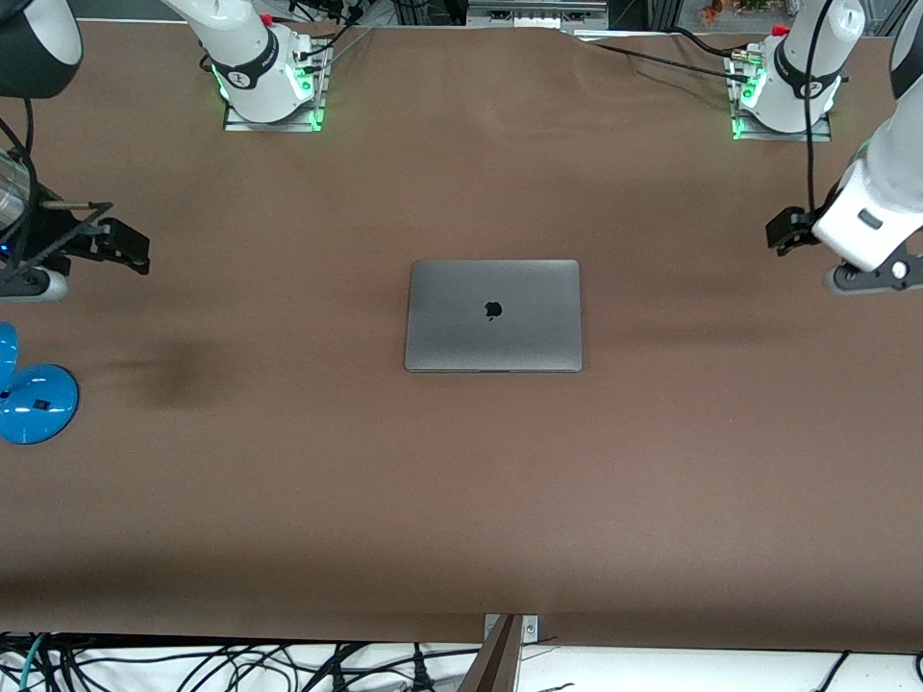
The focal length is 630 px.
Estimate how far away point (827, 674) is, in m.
0.95
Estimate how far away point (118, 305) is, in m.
1.13
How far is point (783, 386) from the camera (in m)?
1.08
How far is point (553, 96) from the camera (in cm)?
125.7
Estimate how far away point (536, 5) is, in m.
2.12
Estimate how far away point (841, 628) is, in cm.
96.3
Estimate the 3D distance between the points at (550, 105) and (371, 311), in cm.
54.6
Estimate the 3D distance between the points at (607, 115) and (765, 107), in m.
0.31
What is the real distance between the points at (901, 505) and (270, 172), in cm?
127.5
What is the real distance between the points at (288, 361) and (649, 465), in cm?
64.5
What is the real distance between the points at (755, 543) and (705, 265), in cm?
49.1
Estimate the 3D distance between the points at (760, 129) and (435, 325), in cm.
76.2
